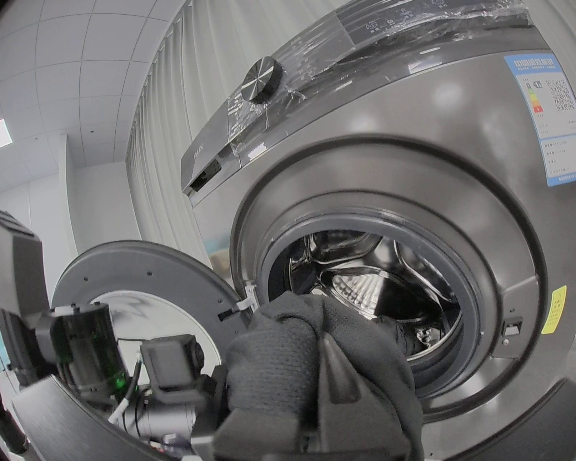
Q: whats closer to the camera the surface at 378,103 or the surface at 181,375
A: surface at 181,375
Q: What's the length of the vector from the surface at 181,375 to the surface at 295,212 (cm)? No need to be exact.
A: 20
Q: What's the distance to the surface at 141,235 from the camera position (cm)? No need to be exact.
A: 308
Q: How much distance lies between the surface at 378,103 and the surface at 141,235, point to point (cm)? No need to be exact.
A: 414
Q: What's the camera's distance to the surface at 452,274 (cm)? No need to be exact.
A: 13
